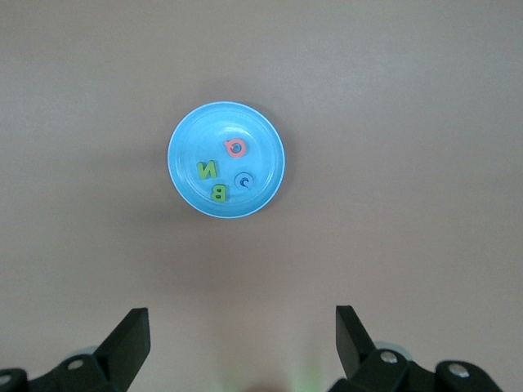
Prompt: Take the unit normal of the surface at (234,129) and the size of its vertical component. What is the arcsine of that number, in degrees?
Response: Approximately 88°.

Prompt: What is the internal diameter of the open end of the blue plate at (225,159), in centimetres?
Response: Approximately 18.7cm.

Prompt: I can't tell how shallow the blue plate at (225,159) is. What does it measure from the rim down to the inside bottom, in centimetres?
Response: Approximately 2.1cm.

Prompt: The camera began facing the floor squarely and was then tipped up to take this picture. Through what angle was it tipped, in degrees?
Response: Approximately 16°.

